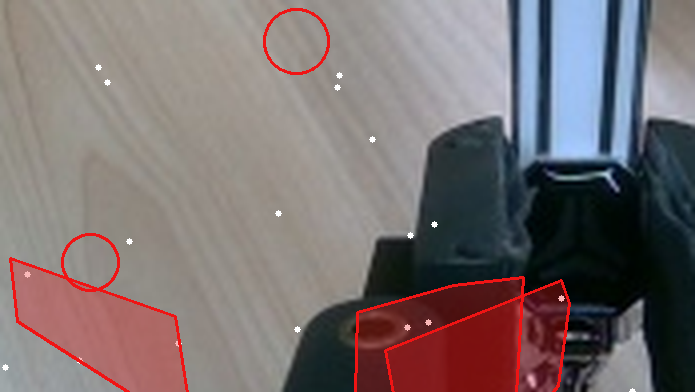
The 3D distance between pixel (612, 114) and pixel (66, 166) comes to 176 millimeters.
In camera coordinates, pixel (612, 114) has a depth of 88 millimeters.
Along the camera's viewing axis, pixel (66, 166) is 235 millimeters out.
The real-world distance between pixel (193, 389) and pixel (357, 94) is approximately 79 millimeters.
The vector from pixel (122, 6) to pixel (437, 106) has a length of 93 millimeters.
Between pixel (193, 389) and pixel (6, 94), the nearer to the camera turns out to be pixel (193, 389).
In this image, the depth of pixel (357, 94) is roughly 221 millimeters.
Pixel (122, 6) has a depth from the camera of 246 millimeters.
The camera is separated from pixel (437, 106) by 215 millimeters.
